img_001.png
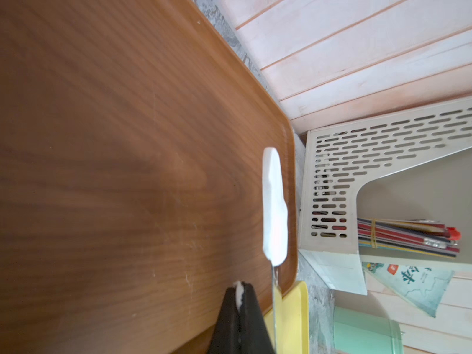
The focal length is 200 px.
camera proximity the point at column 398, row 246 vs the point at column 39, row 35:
the point at column 39, row 35
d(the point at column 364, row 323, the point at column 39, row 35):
29.6 in
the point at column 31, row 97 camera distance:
3.1 in
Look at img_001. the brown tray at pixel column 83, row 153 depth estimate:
3.5 in
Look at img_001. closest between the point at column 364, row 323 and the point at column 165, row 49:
the point at column 165, row 49
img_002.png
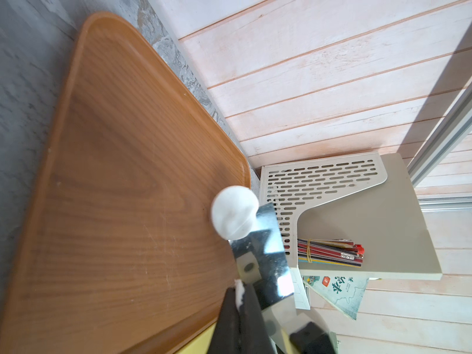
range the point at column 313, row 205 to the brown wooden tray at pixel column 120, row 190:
14.5 in
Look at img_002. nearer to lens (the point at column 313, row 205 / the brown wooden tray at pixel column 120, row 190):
the brown wooden tray at pixel column 120, row 190
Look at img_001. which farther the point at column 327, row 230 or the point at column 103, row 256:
the point at column 327, row 230
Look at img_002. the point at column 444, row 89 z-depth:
12.3 in
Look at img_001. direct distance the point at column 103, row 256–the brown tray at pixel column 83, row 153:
1.8 in
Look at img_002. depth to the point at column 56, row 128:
4.3 in
